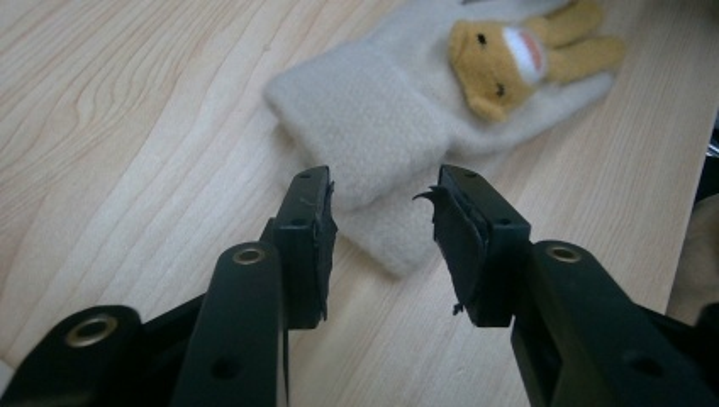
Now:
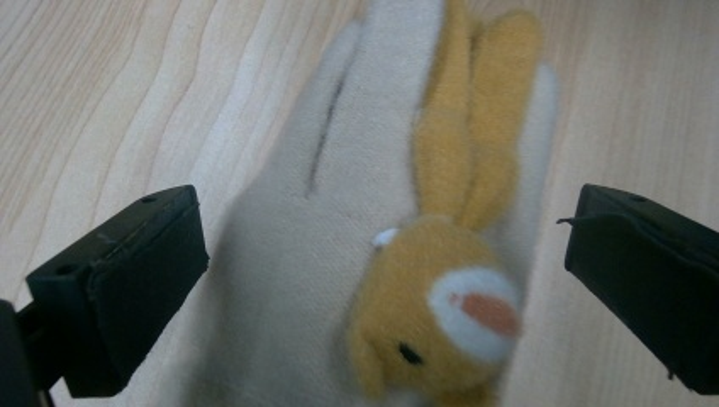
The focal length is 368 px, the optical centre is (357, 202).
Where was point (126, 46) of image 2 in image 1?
out of view
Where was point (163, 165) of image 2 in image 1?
[321, 22]
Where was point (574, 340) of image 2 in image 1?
[567, 183]
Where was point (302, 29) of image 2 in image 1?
out of view
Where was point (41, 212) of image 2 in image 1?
[242, 26]
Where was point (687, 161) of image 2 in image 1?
[659, 109]
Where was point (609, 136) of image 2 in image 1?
[609, 81]
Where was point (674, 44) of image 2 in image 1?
[661, 43]
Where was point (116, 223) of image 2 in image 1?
on the gripper
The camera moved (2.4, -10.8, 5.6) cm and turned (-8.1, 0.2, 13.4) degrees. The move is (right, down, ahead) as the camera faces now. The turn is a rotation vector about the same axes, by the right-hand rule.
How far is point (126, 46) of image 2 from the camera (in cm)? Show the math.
Match in image 1: out of view, so can't triangulate
Depth by eye ≈ 14.6 cm
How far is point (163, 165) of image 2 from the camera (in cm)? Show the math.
Match in image 1: (321, 22)
Lens distortion: small
Corrected for the turn = (321, 22) rotated by (8.1, -0.2, -13.4) degrees = (266, -32)
Disparity in y = -32 − 165 = -197 px
Pixels from centre = -32 − 202 = -234 px
Depth = (focal length × move down − pixels from centre × move ahead) / disparity = (368 × (-10.8) − (-234) × 5.6) / (-197) = (-3974.4 − (-1310.4)) / (-197) = -2664 / (-197) = 13.5 cm
